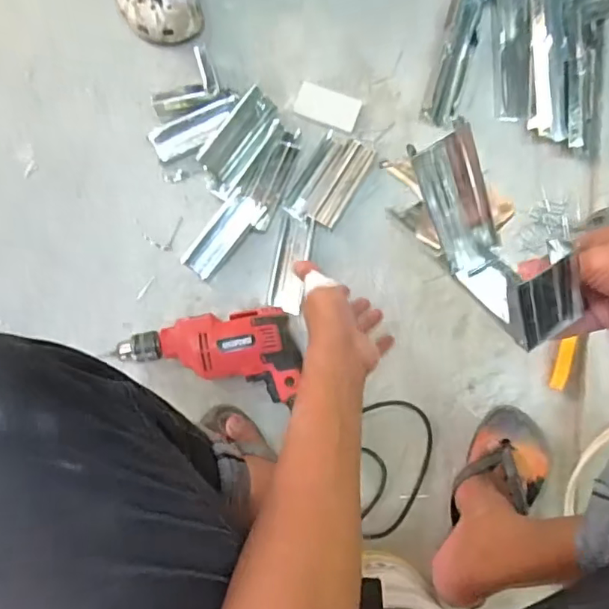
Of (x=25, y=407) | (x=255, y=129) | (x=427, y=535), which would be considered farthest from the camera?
(x=255, y=129)

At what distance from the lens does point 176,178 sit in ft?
2.524

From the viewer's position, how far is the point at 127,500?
31.0 cm

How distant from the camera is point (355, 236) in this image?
2.577 feet

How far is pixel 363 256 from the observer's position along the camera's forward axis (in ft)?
2.573

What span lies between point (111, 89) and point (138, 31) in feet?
0.309

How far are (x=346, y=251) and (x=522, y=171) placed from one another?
0.956 ft

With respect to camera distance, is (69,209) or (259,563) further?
(69,209)

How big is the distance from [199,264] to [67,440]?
48.9cm

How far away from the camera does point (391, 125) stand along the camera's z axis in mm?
796

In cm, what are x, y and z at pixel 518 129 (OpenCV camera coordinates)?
(31.9, -26.0, 79.3)

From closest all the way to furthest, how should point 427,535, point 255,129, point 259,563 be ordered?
point 259,563 < point 427,535 < point 255,129

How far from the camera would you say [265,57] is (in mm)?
820

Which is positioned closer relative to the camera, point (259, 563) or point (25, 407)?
point (25, 407)

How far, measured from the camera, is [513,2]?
0.811 metres

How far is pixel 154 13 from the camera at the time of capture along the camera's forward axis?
77.0 centimetres

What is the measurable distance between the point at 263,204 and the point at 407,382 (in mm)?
325

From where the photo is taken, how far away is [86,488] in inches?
11.59

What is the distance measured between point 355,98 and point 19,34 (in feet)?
1.728

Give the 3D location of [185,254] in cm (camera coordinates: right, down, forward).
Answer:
(-16.9, -7.1, 76.2)

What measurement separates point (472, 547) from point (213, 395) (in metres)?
0.366

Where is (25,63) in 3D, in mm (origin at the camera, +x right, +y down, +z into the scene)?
(-423, -366, 810)

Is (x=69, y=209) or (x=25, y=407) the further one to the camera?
(x=69, y=209)
